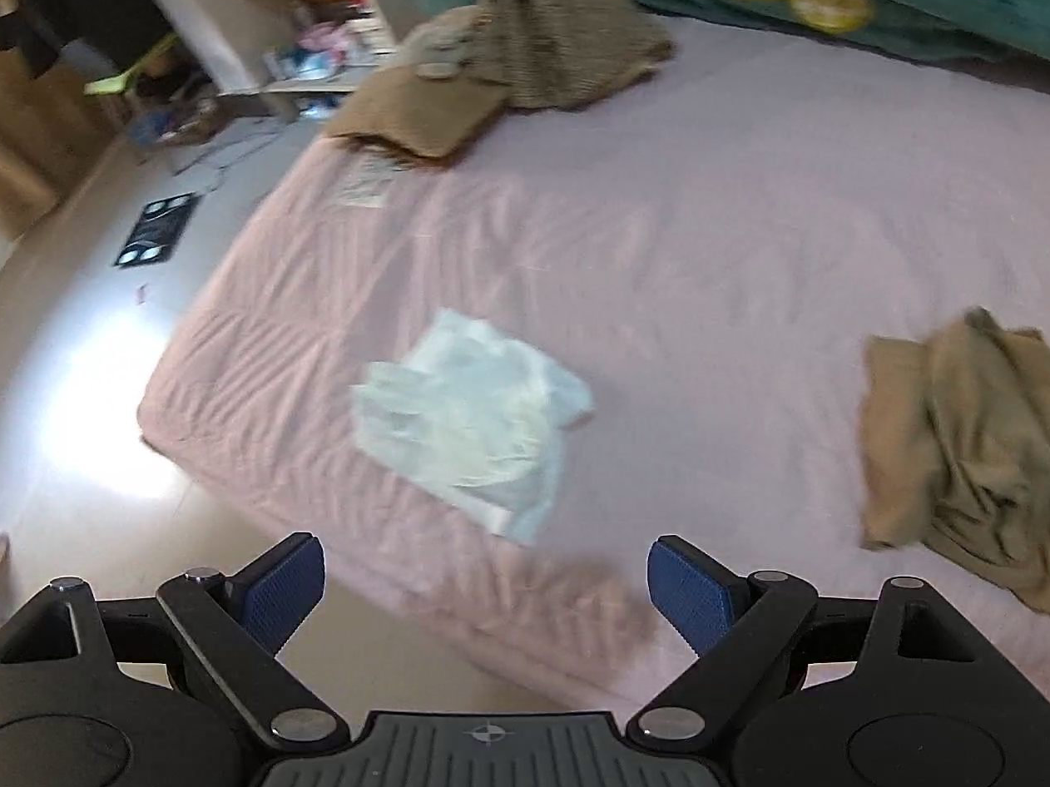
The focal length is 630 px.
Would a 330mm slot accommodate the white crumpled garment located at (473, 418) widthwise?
Yep
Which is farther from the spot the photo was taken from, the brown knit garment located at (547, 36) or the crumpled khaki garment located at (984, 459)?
brown knit garment
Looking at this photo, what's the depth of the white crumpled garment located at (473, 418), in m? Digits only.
0.467
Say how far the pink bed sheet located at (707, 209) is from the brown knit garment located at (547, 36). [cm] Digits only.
26.8
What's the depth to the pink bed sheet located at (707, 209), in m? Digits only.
0.553
